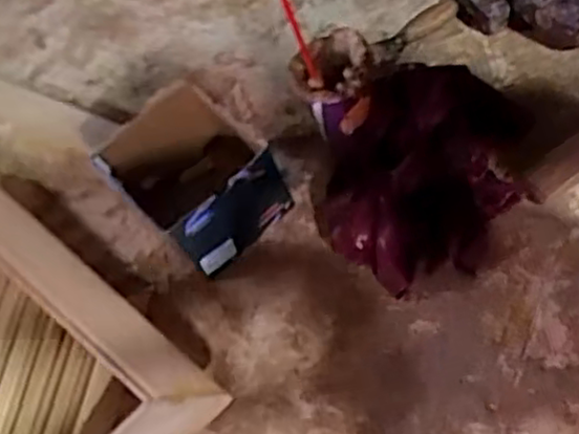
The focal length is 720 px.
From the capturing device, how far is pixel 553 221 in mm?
769

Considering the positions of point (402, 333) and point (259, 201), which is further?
point (259, 201)

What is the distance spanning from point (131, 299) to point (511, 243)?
39.1cm

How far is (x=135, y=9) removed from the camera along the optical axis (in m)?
1.036

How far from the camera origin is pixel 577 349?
2.234 feet

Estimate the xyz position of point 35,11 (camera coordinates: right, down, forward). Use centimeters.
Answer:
(-32.0, -27.1, 110.7)

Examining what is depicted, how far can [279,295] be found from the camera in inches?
31.39

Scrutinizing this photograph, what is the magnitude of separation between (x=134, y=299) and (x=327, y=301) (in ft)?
0.608

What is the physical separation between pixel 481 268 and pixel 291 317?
21.0cm

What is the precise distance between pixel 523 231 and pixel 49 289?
468 mm

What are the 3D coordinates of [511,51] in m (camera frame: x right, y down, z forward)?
(0.285, -0.216, 0.907)

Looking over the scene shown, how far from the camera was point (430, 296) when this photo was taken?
75.2 centimetres

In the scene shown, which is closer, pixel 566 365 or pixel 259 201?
pixel 566 365

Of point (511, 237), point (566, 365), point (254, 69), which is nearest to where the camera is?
point (566, 365)

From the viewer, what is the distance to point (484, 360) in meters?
0.701

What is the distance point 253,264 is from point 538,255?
0.313m

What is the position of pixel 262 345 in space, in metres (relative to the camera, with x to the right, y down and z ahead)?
(-0.024, 0.134, 0.773)

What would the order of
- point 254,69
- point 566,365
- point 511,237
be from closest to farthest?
point 566,365 → point 511,237 → point 254,69

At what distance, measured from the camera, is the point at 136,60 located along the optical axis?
100.5cm

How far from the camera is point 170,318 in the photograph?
2.635 feet

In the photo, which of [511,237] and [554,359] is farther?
[511,237]

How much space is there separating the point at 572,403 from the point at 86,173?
0.607 metres

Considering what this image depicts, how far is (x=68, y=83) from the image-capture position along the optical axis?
993mm
